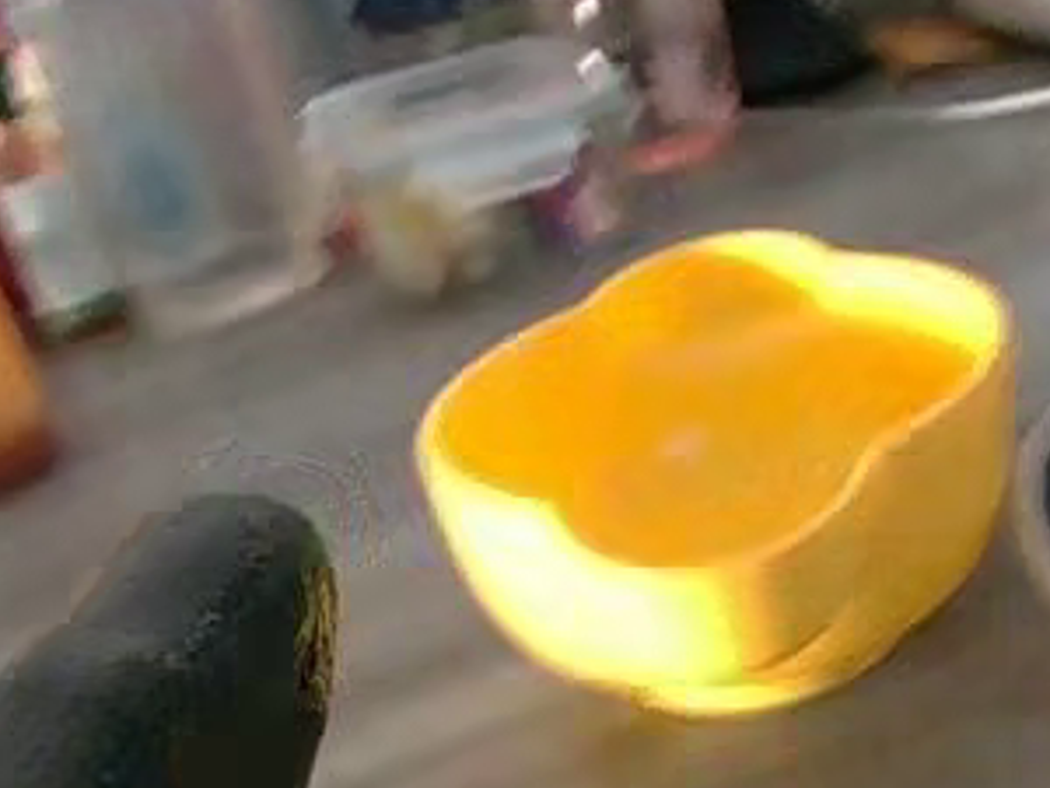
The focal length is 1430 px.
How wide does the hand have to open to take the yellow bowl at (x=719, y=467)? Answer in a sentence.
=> Measured across, the yellow bowl at (x=719, y=467) comes to 10.6 cm.
